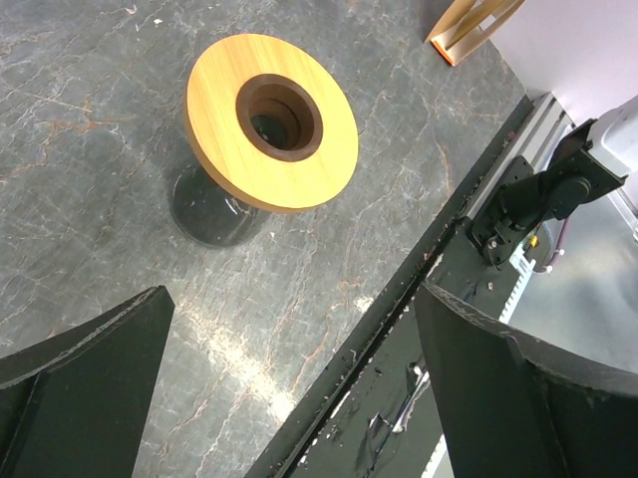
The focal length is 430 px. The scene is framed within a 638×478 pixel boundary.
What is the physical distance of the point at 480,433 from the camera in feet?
0.325

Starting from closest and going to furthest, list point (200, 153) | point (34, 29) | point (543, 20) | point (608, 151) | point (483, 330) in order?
point (483, 330)
point (200, 153)
point (34, 29)
point (608, 151)
point (543, 20)

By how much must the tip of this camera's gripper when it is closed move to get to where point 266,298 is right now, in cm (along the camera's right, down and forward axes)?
(-3.9, 3.5, 24.1)

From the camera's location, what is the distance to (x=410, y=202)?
1.712 feet

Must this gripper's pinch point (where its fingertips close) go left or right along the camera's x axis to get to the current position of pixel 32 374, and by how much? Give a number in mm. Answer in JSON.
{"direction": "left", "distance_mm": 40}

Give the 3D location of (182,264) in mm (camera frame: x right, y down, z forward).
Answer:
(-115, 22, 358)

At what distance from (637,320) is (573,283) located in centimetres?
17.0

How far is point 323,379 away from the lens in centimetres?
40.1

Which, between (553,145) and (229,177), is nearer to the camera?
(229,177)

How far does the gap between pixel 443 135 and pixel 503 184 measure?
0.109 metres

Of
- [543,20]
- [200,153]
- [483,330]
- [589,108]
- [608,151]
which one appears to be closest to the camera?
[483,330]

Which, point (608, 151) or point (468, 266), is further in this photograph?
point (468, 266)

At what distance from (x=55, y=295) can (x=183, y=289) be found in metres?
0.094

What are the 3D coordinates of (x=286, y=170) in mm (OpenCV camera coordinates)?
(-20, -42, 262)

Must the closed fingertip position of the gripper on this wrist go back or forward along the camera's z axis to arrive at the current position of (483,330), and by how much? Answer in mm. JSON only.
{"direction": "back", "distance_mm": 48}

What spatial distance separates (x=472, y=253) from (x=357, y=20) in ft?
1.099

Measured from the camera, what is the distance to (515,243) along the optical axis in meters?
0.587

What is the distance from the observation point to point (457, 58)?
2.107 ft

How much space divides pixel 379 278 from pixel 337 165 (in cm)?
20.9

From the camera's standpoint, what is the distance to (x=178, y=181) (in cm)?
37.5

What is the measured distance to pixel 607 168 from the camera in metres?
0.473

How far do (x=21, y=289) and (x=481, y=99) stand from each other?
63.9 cm

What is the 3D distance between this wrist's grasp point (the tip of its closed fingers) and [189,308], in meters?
0.228

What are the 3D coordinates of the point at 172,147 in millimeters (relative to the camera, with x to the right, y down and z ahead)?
(-132, -82, 380)

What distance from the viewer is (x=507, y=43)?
0.761m

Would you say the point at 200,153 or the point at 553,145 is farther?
the point at 553,145

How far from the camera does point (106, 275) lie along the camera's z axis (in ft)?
1.062
